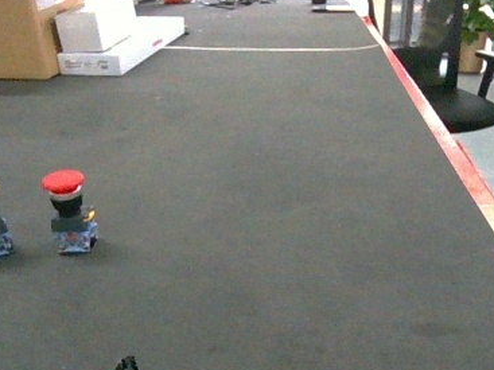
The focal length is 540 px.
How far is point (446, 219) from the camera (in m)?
0.624
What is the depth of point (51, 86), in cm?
110.0
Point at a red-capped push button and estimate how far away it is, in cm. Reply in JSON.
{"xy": [65, 182], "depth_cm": 50.7}
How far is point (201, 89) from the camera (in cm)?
109.7
